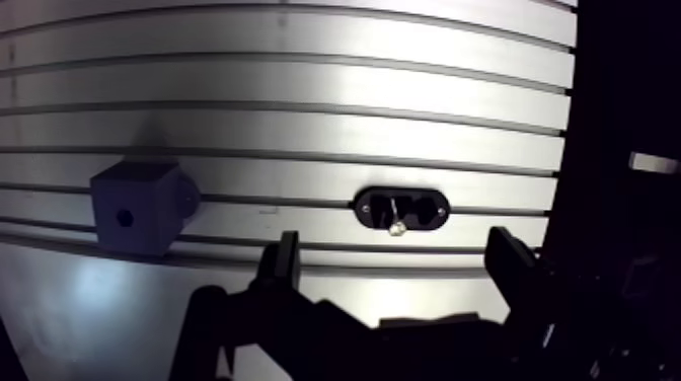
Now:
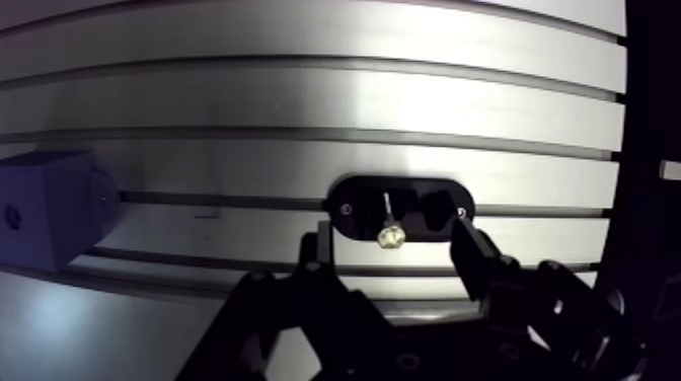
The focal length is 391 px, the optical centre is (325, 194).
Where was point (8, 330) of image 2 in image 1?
[83, 303]
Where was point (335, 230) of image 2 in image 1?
[358, 222]
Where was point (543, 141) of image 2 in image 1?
[501, 164]
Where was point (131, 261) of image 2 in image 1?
[205, 244]
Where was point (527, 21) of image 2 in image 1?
[497, 81]
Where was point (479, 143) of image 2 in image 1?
[456, 165]
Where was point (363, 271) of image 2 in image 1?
[378, 248]
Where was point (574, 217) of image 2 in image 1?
[522, 215]
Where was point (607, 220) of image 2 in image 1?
[547, 218]
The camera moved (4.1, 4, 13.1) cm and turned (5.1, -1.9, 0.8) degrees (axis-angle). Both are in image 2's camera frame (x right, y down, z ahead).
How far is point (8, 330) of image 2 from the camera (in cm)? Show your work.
Same point in image 1: (83, 303)
Lens distortion: too large to triangulate
Depth ≈ 30.8 cm
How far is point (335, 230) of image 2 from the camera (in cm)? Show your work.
Same point in image 1: (358, 222)
Lens distortion: small
With the camera's turn undone = (358, 222) rotated by (-5.1, 1.9, -0.8) degrees = (372, 257)
Shift in x = 372 − 335 = 37 px
Pixels from centre = 372 − 325 = 47 px
Depth = (focal length × move right − pixels from centre × move ahead) / shift = (391 × 4.1 − 47 × 13.1) / 37 = (1603.1 − 615.7) / 37 = 987.4 / 37 = 26.7 cm
